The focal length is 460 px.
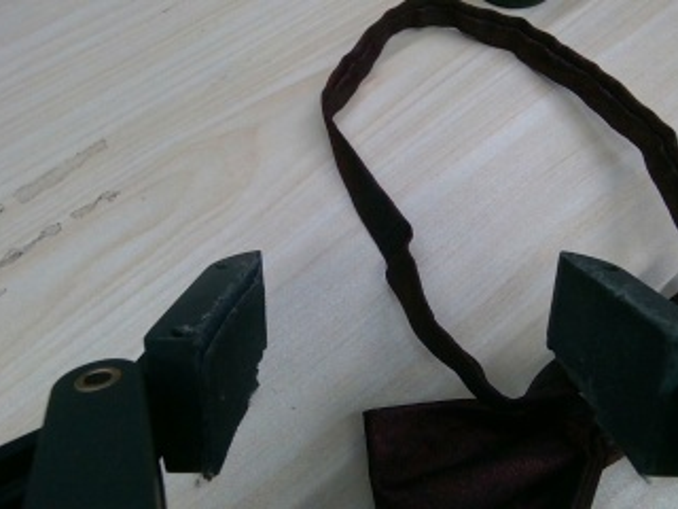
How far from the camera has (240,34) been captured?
208mm

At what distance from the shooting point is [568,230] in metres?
0.147

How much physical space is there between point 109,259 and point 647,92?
0.207m

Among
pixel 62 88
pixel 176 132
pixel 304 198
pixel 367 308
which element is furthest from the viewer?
pixel 62 88

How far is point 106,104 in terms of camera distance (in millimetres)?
199

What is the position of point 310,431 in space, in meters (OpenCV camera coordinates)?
(-0.008, 0.051, 0.132)

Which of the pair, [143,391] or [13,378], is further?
[13,378]

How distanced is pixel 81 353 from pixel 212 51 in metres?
0.134

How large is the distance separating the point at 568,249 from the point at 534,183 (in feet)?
0.087

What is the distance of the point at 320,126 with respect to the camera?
17.9 cm

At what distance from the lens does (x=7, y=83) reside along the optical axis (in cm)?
21.4

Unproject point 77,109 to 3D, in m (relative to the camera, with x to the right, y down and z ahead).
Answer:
(-0.110, -0.061, 0.201)

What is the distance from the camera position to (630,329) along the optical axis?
0.073m

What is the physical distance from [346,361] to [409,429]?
28 millimetres

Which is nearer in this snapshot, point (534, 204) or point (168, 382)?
point (168, 382)

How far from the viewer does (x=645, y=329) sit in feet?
0.230

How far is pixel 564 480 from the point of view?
0.107m

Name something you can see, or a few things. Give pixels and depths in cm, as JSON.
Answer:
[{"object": "bow", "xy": [471, 454], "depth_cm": 12.0}]
